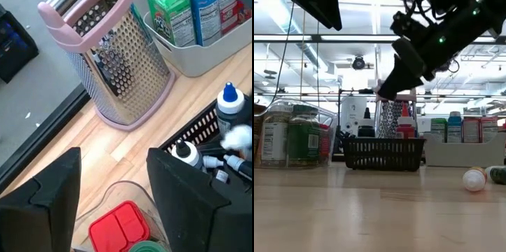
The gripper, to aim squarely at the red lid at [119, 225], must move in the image down.
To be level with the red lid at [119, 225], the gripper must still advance twelve centimetres.
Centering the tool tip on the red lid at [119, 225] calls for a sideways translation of two centimetres to the right.
